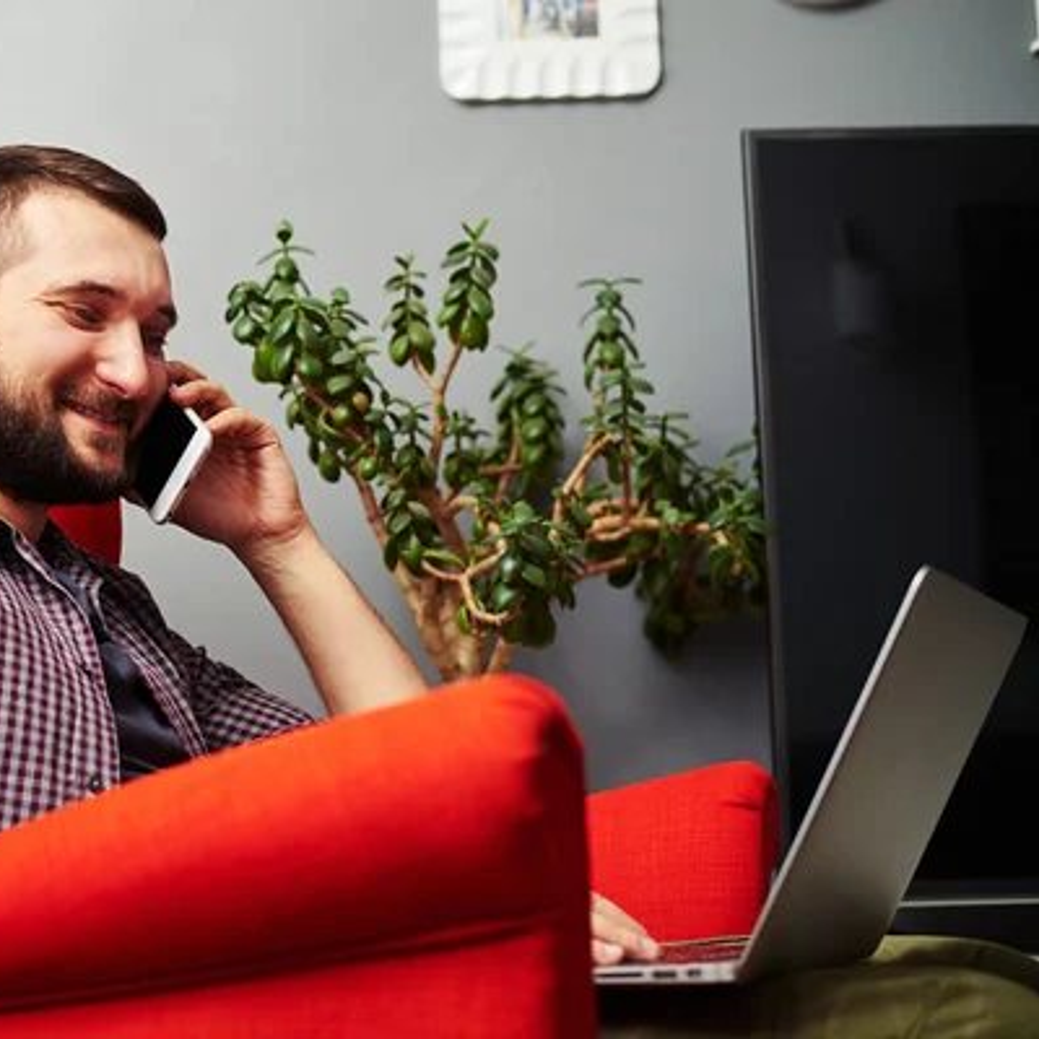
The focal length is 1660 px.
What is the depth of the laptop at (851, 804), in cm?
92.2
